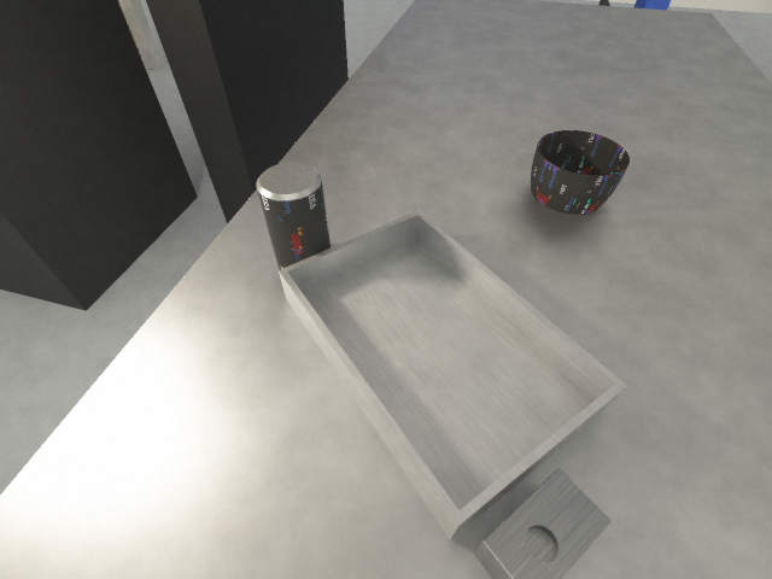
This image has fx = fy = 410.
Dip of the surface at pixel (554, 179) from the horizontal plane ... 88 deg
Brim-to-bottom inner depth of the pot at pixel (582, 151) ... 6.3cm
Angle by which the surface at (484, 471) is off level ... 0 deg
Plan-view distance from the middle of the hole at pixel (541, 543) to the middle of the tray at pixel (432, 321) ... 19.2cm
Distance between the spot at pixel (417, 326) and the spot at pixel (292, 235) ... 16.3cm
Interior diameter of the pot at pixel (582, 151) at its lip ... 11.7cm
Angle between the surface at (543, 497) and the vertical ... 90 deg
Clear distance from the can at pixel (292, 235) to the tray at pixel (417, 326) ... 0.6cm
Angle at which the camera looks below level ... 48 deg
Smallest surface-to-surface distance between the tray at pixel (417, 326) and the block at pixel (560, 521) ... 1.2cm
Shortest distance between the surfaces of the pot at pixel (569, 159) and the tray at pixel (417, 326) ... 18.5cm
